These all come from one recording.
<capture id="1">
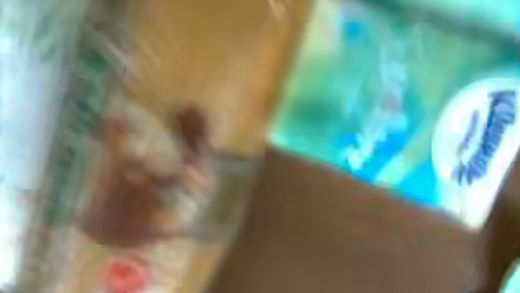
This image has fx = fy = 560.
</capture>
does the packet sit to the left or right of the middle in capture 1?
right

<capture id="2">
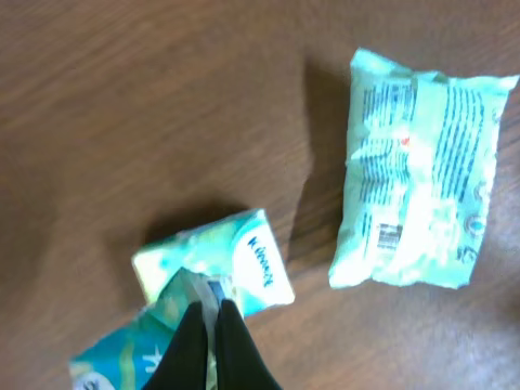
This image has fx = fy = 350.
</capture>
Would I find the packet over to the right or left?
right

